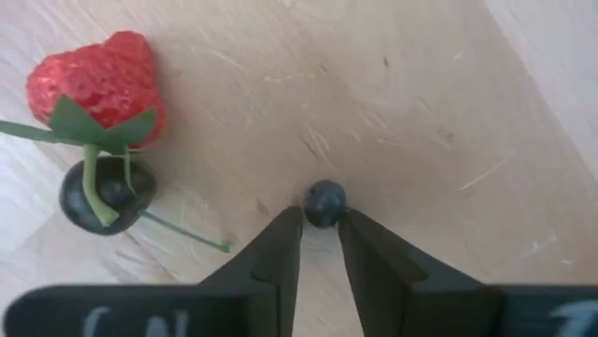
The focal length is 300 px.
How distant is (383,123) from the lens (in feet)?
0.33

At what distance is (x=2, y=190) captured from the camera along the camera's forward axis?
0.12 meters

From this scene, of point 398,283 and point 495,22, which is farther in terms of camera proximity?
point 495,22

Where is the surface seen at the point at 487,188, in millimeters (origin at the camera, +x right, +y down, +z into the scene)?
(64, 7, 102)

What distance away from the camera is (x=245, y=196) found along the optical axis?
0.11 metres

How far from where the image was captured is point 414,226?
107 millimetres

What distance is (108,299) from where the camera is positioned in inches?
1.35

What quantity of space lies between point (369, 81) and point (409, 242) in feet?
0.17

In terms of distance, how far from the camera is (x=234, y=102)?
10.2 centimetres

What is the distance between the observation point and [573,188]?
0.329 feet

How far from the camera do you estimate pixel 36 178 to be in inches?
4.43

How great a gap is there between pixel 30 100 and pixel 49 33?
0.04 metres

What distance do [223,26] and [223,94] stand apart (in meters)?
0.02

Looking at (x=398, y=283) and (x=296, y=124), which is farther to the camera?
(x=296, y=124)

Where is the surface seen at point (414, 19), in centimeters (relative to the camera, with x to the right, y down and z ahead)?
(3.6, -4.6, 9.2)

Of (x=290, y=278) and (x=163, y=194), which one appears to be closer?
(x=290, y=278)

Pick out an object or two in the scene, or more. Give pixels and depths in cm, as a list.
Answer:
- dark berry [107,193]: 8.4 cm
- small dark blueberry [324,203]: 10.1 cm
- strawberry [98,79]: 7.7 cm

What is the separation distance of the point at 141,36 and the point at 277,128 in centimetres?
5.1
